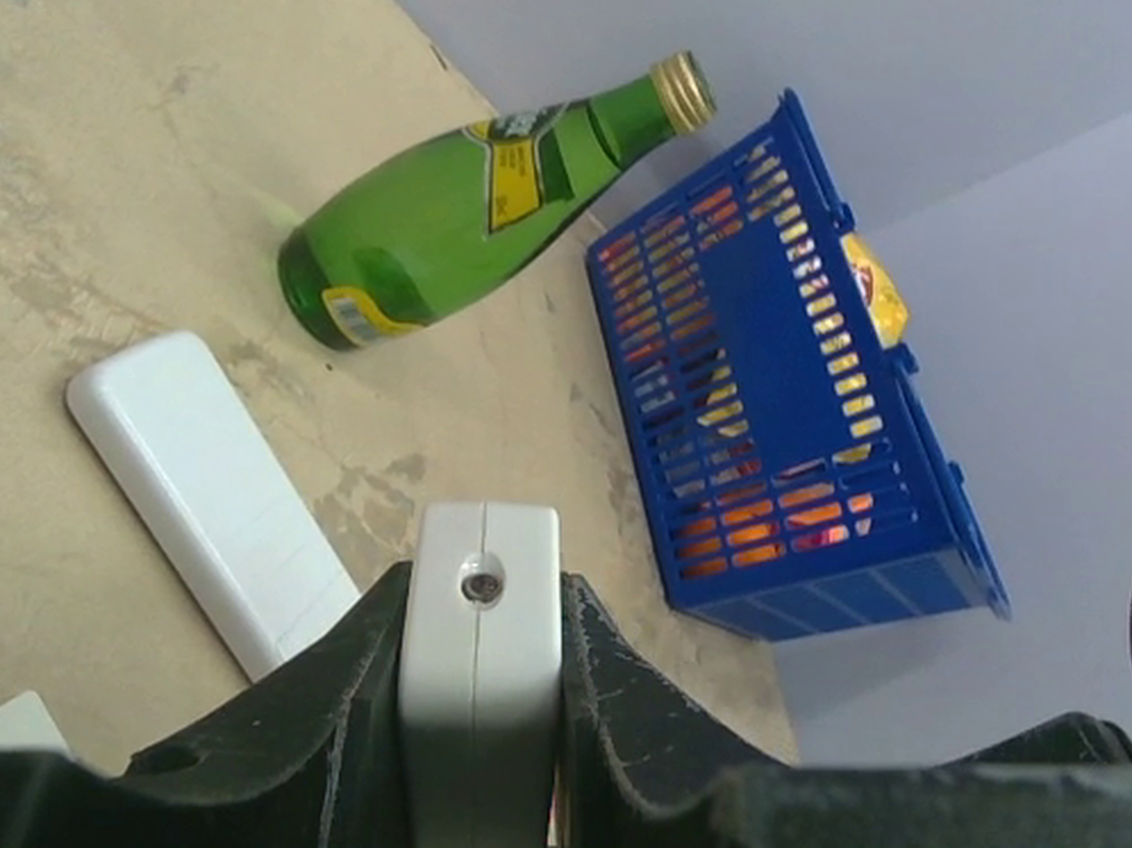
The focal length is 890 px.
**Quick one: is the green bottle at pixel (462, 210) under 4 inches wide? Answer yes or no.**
Yes.

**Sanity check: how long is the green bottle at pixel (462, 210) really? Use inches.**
7.3 inches.

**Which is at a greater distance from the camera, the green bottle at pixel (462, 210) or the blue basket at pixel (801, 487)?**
The blue basket.

